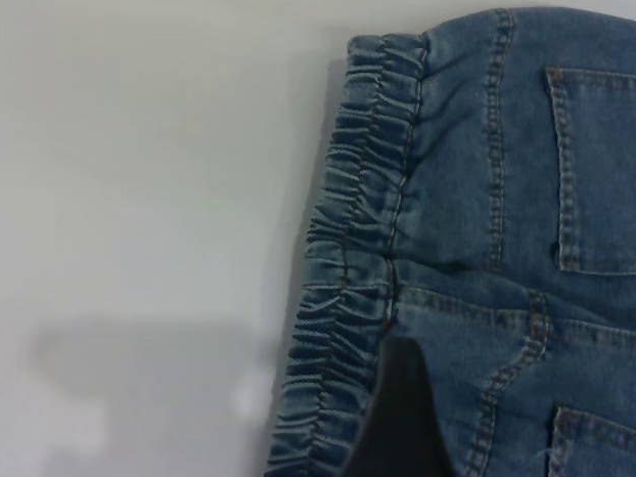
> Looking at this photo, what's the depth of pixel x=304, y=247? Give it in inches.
11.9 inches
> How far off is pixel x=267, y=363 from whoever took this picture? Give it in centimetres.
28.8 centimetres
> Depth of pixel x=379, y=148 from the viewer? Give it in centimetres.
30.4 centimetres
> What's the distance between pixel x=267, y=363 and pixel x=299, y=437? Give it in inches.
1.4 inches
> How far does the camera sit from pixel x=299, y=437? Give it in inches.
10.6 inches
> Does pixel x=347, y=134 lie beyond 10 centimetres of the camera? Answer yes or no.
yes
